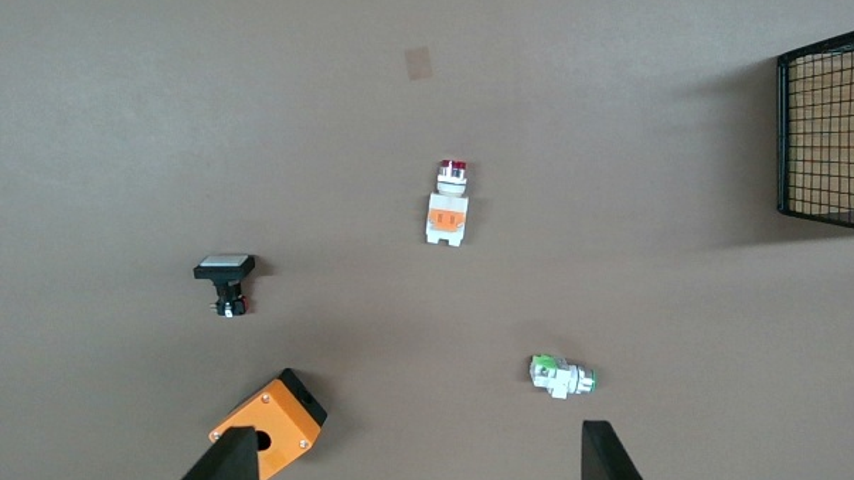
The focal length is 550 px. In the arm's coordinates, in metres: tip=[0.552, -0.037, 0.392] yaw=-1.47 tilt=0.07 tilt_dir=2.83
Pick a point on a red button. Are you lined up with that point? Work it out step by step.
Red button: at (449, 204)
Where the gripper would land: (458, 233)
Offset right in the image ≈ -0.008 m
Offset up in the image ≈ 0.029 m
Image right, in the arm's axes = (cos(yaw), sin(yaw)) = (cos(-1.47), sin(-1.47)) = (0.101, -0.995)
Image up, in the arm's axes = (-sin(yaw), cos(yaw)) = (0.995, 0.101)
Move = offset right × image right + offset up × image up = -0.008 × (0.101, -0.995) + 0.029 × (0.995, 0.101) = (0.028, 0.011) m
Goal = tip + move = (0.552, -0.037) + (0.028, 0.011) = (0.580, -0.026) m
Length of the move = √(0.028² + 0.011²) = 0.030 m
Lined up (within 0.02 m)? 0.030 ≥ 0.02, so no
